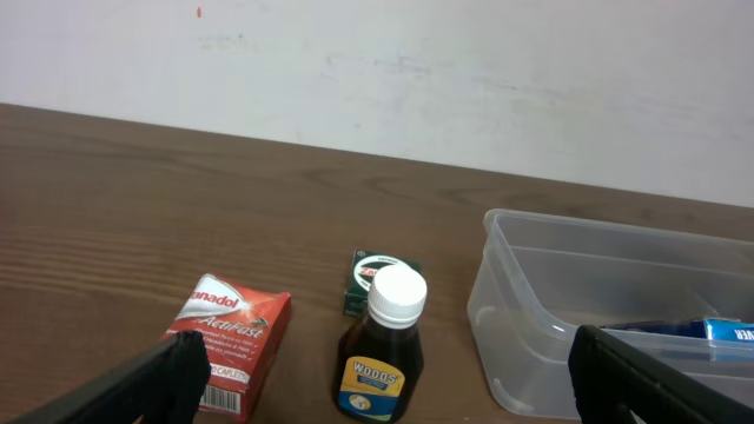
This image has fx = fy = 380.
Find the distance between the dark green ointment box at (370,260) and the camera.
Approx. 34.5 cm
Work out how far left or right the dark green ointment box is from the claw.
0.9 cm to the left
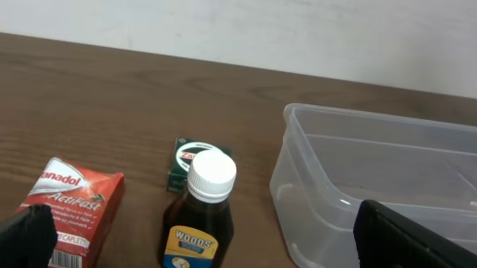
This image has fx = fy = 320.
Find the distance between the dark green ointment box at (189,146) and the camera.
Approx. 34.4 cm
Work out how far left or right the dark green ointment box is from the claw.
0.9 cm to the left
